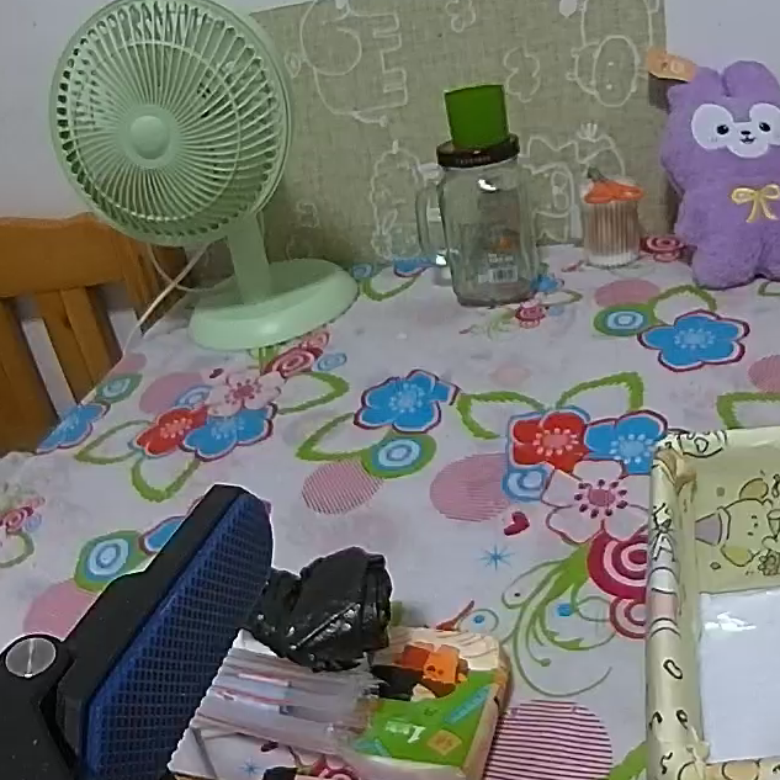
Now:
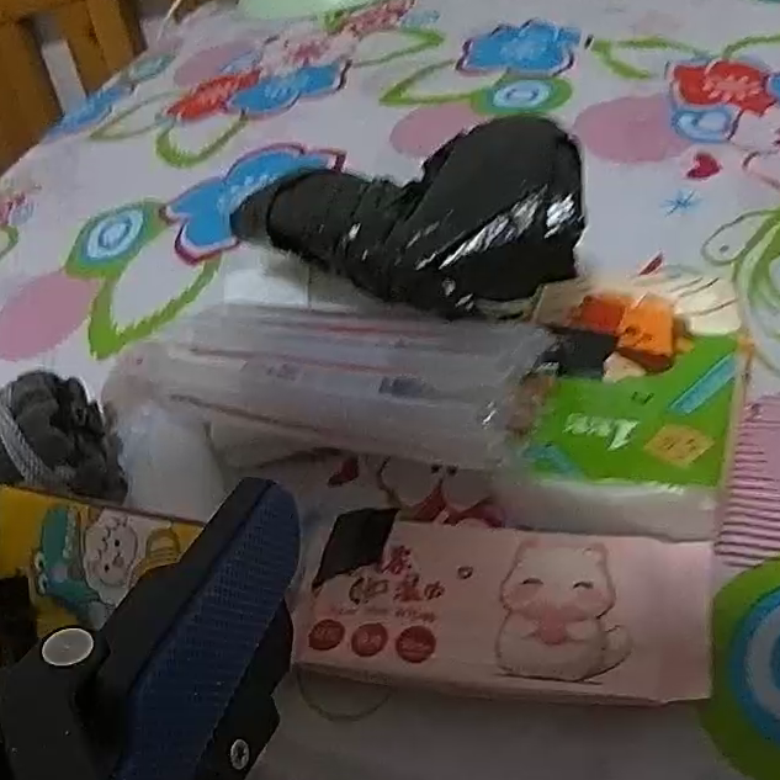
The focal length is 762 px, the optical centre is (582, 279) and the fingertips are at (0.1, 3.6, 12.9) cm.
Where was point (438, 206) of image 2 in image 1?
[304, 608]
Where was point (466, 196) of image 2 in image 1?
[319, 604]
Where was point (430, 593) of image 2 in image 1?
out of view
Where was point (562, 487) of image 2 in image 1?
[381, 762]
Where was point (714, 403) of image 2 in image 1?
[469, 717]
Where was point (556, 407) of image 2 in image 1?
[379, 717]
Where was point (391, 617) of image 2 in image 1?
out of view
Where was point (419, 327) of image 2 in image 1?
[299, 674]
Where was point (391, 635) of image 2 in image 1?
out of view
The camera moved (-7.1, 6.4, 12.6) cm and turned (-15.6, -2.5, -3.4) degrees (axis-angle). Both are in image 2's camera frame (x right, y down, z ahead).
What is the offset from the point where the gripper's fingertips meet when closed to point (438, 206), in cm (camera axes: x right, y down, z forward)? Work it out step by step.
Same point in image 1: (304, 608)
Lens distortion: too large to triangulate
Depth by eye ≈ 16.7 cm
Right of the camera = (x − centre x) × depth ÷ focal length = (438 − 582) × 16.7 ÷ 762 = -3.2 cm
Down from the camera = (y − centre y) × depth ÷ focal length = (206 − 279) × 16.7 ÷ 762 = -1.6 cm
Offset = (right, down, depth) − fingertips = (-3.2, -1.6, 16.7) − (0.1, 3.6, 12.9) = (-3.3, -5.2, 3.8) cm
Would the fingertips close on that exact spot? no
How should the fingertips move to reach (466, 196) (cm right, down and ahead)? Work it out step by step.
Same point in image 1: (319, 604)
Lens distortion: too large to triangulate
Depth by eye ≈ 16.6 cm
Right of the camera = (x − centre x) × depth ÷ focal length = (466 − 582) × 16.6 ÷ 762 = -2.5 cm
Down from the camera = (y − centre y) × depth ÷ focal length = (196 − 279) × 16.6 ÷ 762 = -1.8 cm
Offset = (right, down, depth) − fingertips = (-2.5, -1.8, 16.6) − (0.1, 3.6, 12.9) = (-2.6, -5.4, 3.7) cm
Would the fingertips close on that exact spot? no
